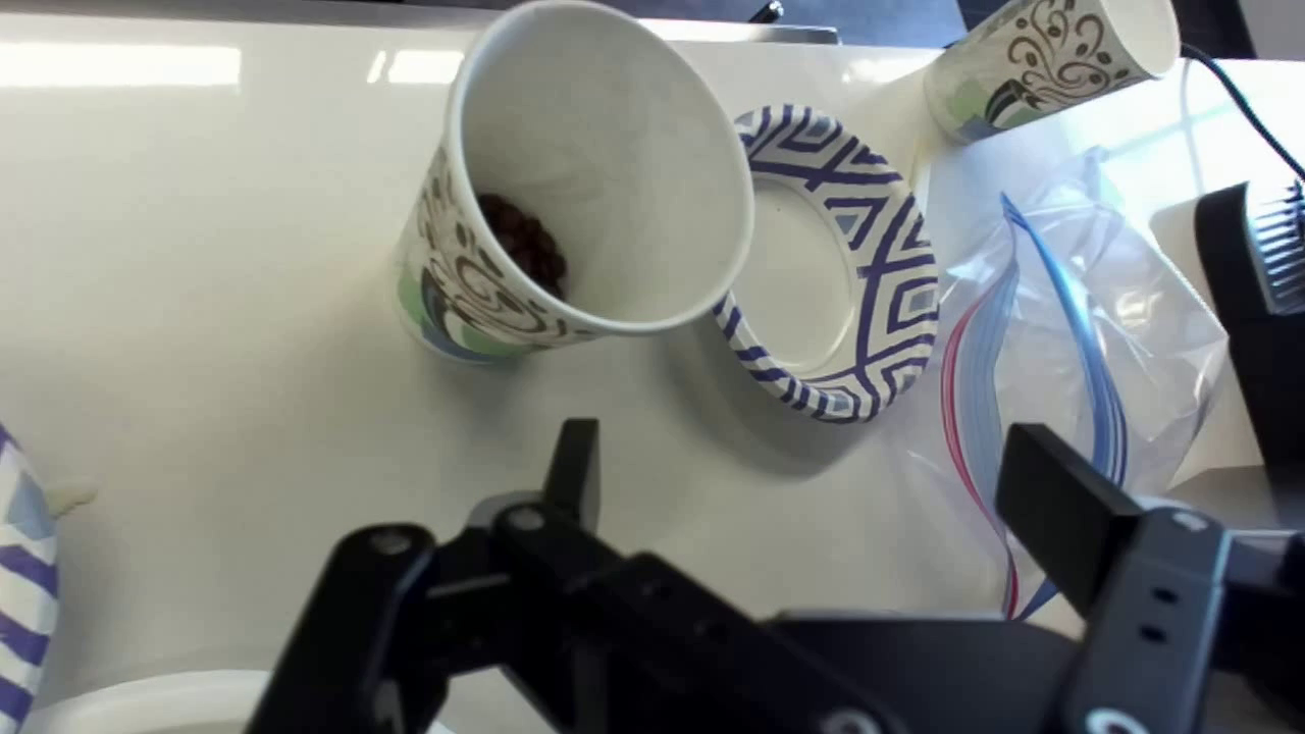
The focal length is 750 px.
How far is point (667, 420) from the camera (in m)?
0.321
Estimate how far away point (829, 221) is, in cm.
39.7
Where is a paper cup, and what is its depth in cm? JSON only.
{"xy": [586, 125], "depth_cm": 23.5}
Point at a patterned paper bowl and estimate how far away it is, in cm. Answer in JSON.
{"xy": [827, 314], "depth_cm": 38.6}
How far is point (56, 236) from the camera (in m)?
0.217
